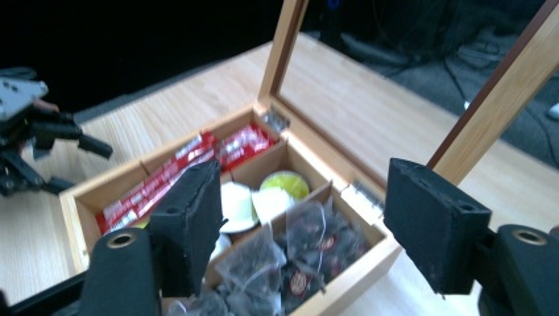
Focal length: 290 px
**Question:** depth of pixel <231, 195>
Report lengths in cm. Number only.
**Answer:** 26.1

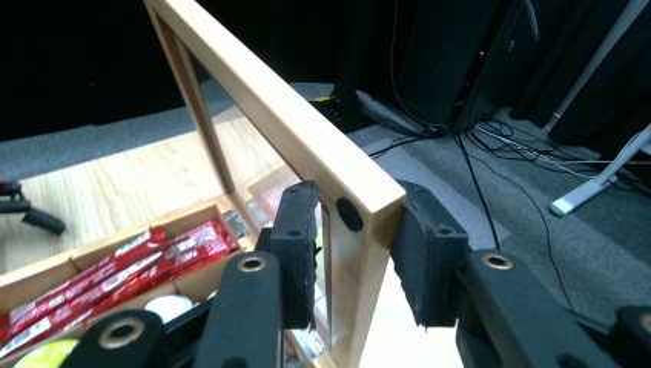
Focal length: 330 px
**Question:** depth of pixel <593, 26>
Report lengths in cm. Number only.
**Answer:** 155.3

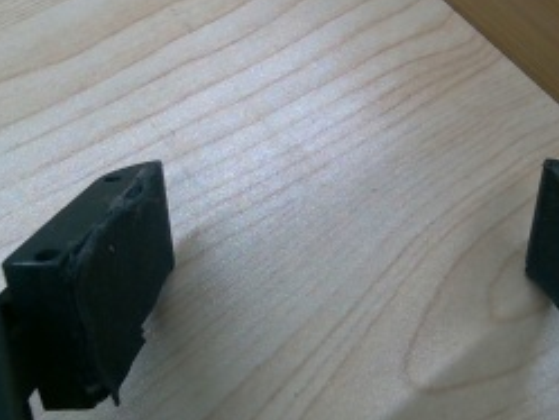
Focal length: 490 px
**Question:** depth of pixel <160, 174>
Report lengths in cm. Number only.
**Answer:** 9.1

